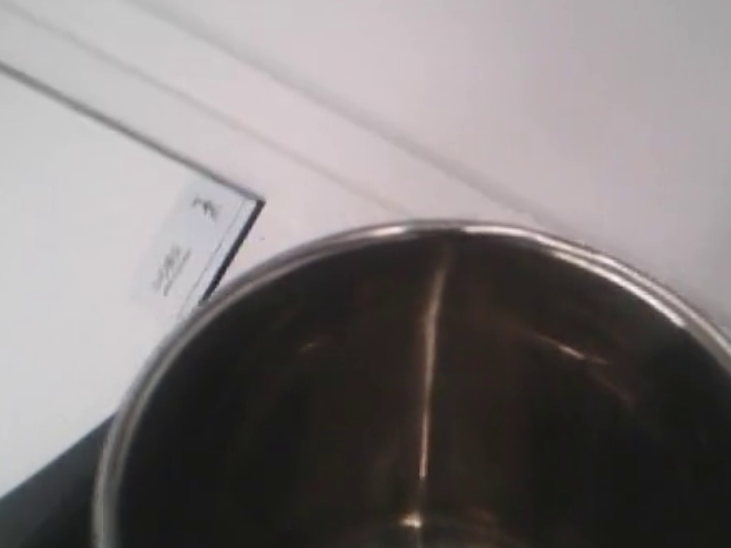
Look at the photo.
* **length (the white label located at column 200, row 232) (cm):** 14.2
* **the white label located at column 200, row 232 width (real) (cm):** 6.7
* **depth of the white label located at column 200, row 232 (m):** 0.823
